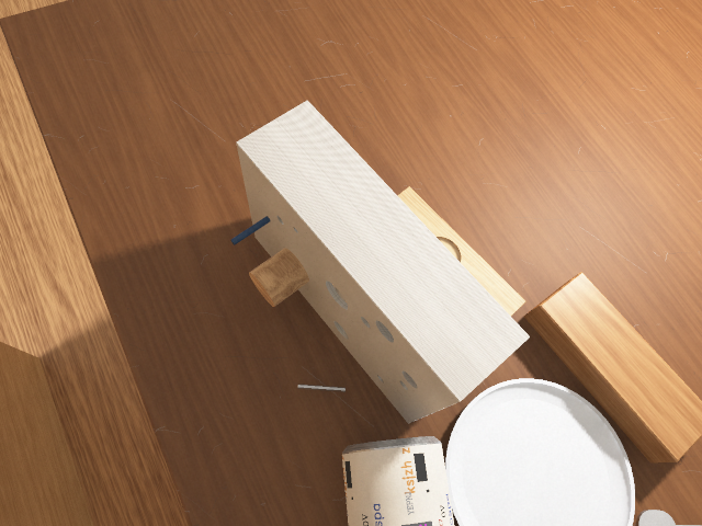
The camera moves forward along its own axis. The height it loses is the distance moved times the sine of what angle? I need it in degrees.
67
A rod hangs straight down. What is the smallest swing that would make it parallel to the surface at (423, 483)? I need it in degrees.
69
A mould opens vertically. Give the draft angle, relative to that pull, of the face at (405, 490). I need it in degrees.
89
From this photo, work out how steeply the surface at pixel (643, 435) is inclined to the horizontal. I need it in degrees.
90
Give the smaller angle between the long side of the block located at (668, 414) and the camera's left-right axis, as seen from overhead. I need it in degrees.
53
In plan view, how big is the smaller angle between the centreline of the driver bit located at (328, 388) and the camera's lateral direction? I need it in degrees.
3
